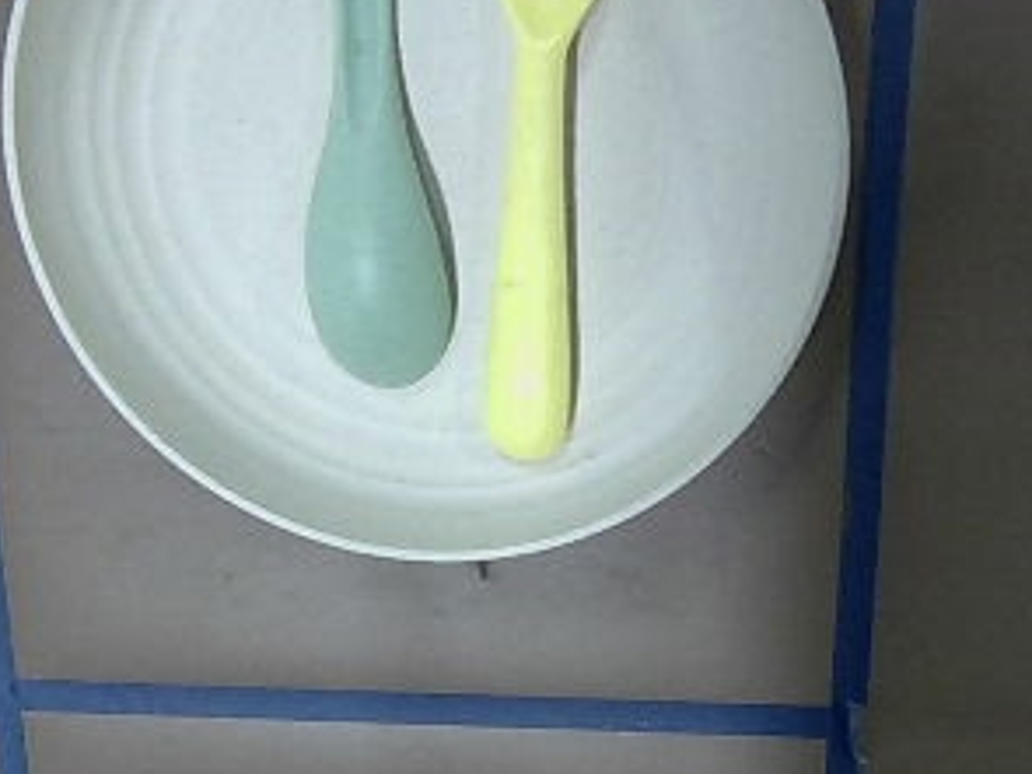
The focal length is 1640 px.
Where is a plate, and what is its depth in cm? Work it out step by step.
Location: (169, 19)
Endpoints: (5, 127), (844, 127)
Span in the image = 844 − 5 = 839 px
Actual span ≈ 20.2 cm
Distance from the camera = focal length × actual span ÷ span in the image = 1640 × 20.2 ÷ 839 = 39.5 cm
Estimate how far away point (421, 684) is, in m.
0.467
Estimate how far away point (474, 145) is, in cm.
41.2
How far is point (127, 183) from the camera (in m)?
0.411
